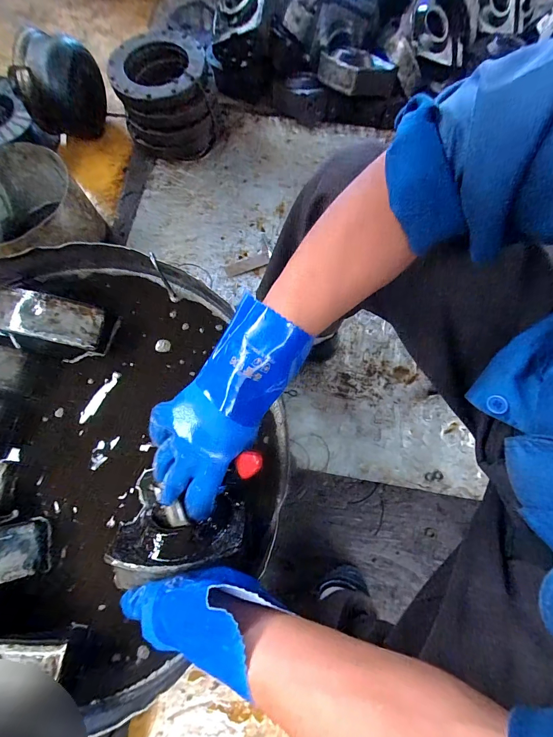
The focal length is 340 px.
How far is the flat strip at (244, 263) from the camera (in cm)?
94.1
